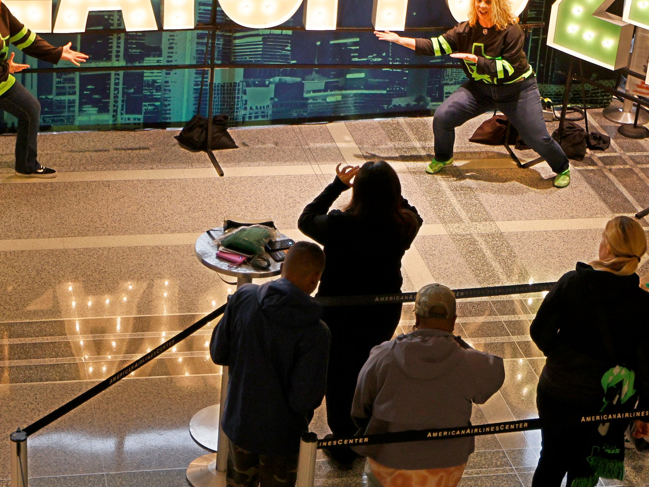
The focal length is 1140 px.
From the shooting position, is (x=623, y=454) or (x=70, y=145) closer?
(x=623, y=454)

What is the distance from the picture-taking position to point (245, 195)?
787cm

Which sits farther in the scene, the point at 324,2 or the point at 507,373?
the point at 324,2

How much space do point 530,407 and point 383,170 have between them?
1.67 m

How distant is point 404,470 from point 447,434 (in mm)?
215

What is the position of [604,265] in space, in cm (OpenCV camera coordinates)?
(103, 8, 427)

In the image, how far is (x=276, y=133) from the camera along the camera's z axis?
9054 mm

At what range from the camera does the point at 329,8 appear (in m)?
8.27

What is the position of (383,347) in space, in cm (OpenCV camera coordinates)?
(21, 36, 403)

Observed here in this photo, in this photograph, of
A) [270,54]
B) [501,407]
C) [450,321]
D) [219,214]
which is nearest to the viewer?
[450,321]

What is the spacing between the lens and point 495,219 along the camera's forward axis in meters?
7.86

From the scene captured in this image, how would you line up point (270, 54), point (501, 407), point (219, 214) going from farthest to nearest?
point (270, 54), point (219, 214), point (501, 407)

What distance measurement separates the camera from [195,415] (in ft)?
18.0

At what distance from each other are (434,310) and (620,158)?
5458 millimetres

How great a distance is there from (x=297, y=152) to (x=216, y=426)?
3.66 metres

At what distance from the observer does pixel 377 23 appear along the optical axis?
832 centimetres

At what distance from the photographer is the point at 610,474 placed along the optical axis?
451 cm

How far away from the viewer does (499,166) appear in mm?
8700

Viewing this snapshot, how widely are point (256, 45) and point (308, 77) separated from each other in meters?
0.52

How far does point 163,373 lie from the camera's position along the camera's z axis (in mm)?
5868

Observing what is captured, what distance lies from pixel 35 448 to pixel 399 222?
188cm

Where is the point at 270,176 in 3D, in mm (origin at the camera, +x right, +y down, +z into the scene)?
(-392, -480, 8214)
